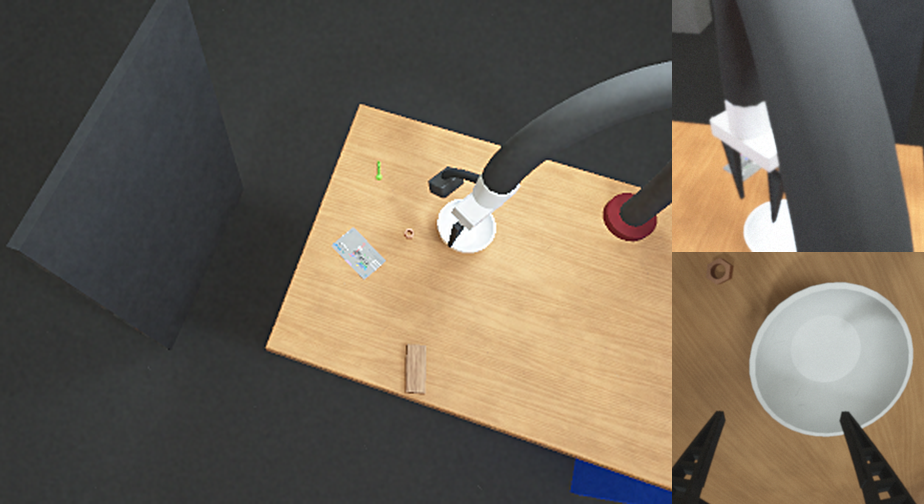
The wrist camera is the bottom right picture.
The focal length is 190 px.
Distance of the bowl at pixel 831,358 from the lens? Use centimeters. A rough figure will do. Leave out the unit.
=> 14
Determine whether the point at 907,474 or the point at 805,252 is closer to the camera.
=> point at 805,252
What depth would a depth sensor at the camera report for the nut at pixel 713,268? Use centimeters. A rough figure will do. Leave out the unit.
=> 10
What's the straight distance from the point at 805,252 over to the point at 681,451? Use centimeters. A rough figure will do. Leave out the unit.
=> 25
